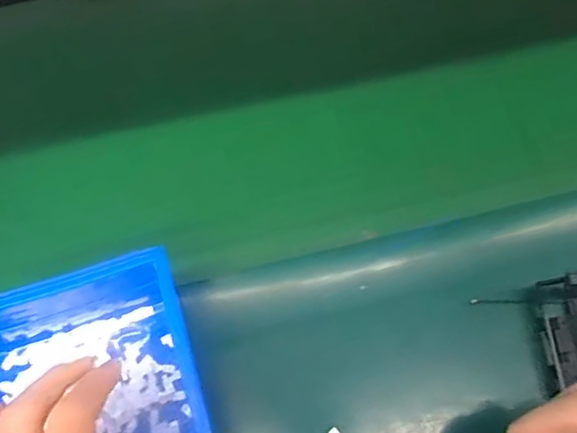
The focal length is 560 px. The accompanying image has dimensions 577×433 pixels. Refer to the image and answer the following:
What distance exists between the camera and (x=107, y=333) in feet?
1.151

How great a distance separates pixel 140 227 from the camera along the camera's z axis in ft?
1.530

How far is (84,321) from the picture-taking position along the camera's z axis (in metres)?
0.354

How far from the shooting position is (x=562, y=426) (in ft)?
0.832

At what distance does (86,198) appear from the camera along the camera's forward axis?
448 mm

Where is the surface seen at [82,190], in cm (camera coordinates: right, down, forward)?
(-16.7, -2.1, 44.6)

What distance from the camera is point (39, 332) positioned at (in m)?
0.350

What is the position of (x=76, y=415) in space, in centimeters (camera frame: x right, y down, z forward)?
(-8.9, 8.3, 23.4)

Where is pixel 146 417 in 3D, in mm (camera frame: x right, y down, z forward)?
(-86, 119, 335)

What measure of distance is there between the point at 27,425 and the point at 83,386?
2.6 centimetres

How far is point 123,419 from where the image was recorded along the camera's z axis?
0.333 meters

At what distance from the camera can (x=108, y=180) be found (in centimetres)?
45.6

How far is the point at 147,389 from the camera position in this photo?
0.340 meters
